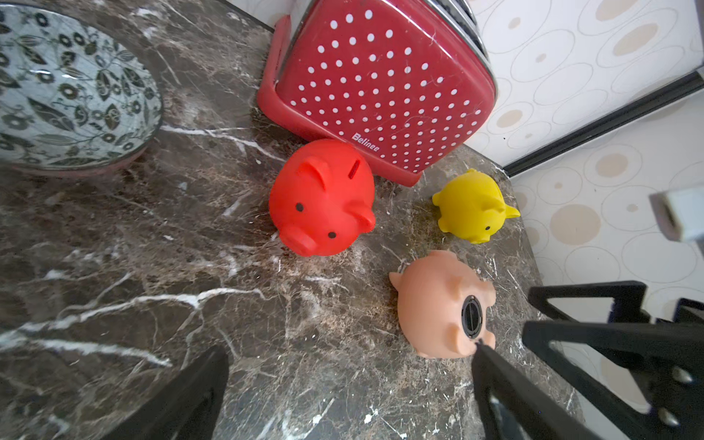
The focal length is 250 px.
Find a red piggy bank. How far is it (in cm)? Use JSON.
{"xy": [321, 197], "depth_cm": 21.1}
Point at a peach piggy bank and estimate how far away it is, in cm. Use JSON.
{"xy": [446, 298], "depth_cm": 27.3}
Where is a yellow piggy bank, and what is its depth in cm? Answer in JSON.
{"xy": [475, 209], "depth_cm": 40.4}
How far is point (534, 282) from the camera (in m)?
0.627
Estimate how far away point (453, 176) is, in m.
0.561
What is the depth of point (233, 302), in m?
0.233
